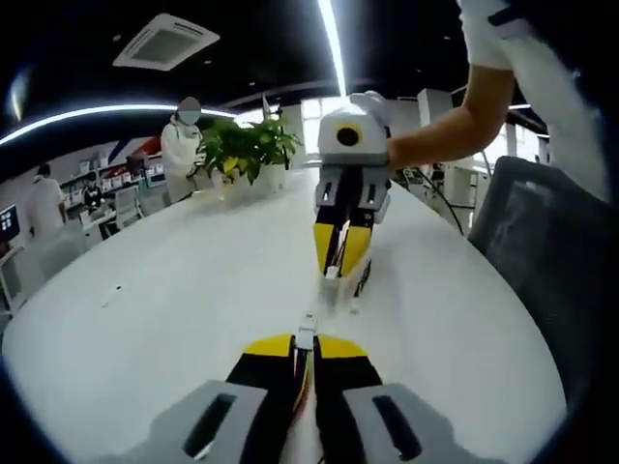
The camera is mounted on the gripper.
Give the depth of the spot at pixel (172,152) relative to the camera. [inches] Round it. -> 45 inches
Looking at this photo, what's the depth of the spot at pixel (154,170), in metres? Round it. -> 3.99 metres
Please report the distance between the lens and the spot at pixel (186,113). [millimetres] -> 1162 millimetres
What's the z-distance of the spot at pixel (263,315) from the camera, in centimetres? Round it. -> 19 centimetres
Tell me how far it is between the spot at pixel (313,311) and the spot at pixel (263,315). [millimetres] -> 50 millimetres
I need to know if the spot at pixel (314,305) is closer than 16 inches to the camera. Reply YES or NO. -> YES
